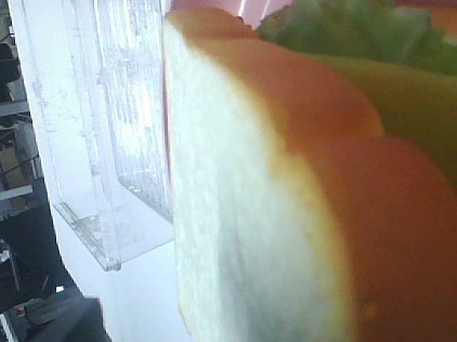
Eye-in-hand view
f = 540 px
**Question:** How do I reposition the tool tip sideways and up or down so it's aimed at the top bread slice at (308, 275)? Give it in m.
**Answer:** 0.010m right, 0.037m up.

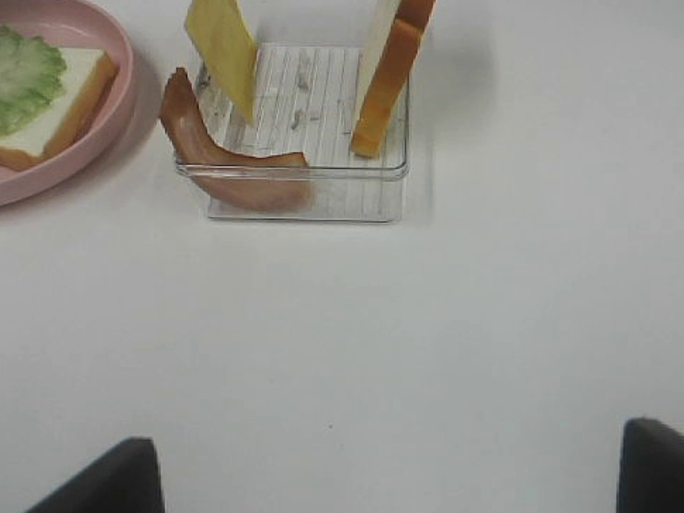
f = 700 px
**Question:** How do I reposition the tool tip sideways and up or down so it's aimed at the cheese at (222, 40)? Give it in m.
**Answer:** 0.094m left, 0.062m up.

